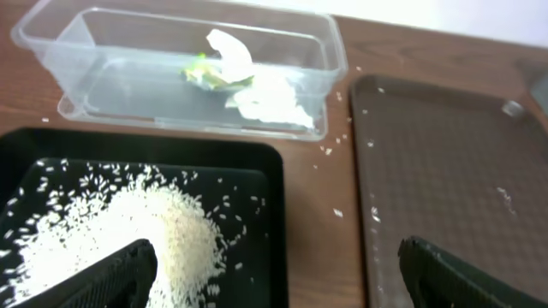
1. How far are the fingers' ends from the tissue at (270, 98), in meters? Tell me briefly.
0.24 m in a straight line.
